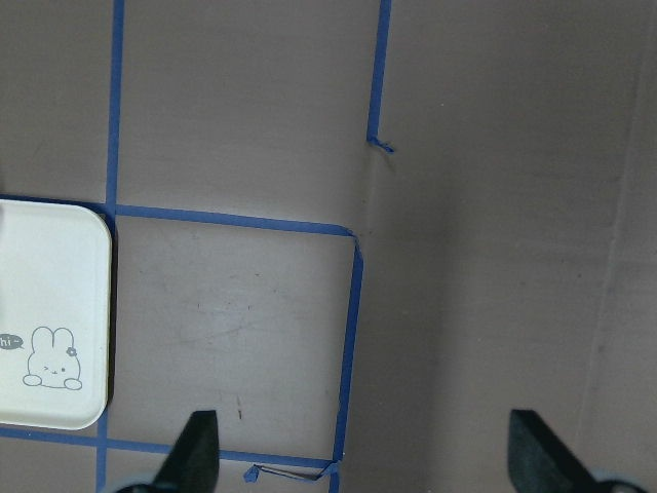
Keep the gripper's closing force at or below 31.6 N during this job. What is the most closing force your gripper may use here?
Your gripper may use at most 31.6 N of closing force.
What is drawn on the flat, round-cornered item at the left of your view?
It has a simple line drawing of a bunny with a small speech bubble beside it.
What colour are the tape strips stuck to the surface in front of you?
Blue
distance camera the point at (232,401)
Report lengths in centimeters. Digits only.
47.7
What's the range from the camera to the cream tray at (51,309), in centimeters? Digits only.
46.6
The point at (134,25) — depth, in centimeters? Digits only.
43.1
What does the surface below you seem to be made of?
Brown cardboard
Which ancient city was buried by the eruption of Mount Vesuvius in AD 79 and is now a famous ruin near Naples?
The city was Pompeii.
depth of the point at (287,90)
Report lengths in centimeters. Digits only.
43.7
